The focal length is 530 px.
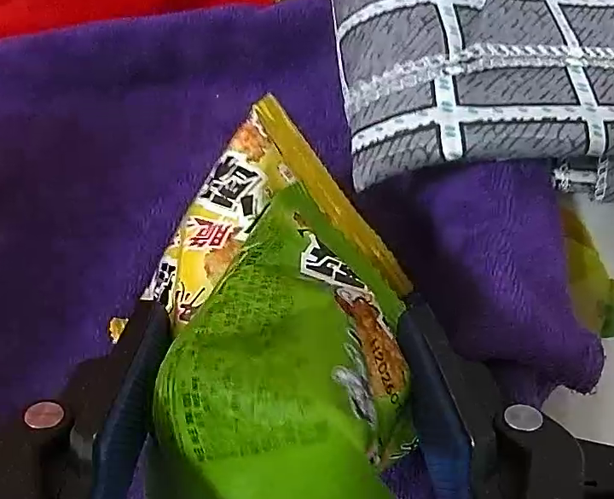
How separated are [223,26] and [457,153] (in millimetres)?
116

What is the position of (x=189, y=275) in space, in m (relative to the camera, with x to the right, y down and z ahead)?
(-0.027, 0.006, 0.121)

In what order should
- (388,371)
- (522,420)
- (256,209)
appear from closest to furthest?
(522,420)
(388,371)
(256,209)

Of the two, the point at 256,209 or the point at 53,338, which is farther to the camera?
the point at 53,338

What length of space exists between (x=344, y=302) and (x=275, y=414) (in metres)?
0.030

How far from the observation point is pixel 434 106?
13.5 cm

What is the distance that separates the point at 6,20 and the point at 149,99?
95mm

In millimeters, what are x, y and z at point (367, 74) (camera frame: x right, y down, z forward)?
(18, -51, 149)

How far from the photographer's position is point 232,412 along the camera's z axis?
0.276 ft

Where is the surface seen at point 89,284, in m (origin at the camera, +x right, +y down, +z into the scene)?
(-0.078, 0.014, 0.179)

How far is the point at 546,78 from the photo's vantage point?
0.134m

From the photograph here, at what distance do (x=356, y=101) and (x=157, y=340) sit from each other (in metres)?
0.089

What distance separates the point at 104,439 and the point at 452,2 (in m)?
0.149

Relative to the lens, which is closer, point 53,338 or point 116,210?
point 53,338

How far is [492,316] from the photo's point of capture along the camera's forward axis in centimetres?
12.2

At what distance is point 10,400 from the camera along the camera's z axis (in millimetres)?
160

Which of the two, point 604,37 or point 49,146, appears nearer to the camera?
point 604,37

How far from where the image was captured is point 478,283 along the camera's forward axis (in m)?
0.129

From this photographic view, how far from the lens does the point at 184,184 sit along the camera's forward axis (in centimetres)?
19.3

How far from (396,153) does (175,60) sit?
0.380 ft

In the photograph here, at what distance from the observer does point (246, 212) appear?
12.4 centimetres

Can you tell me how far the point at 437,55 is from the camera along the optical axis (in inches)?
5.45

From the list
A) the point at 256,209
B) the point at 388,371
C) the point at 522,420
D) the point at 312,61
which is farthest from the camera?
the point at 312,61
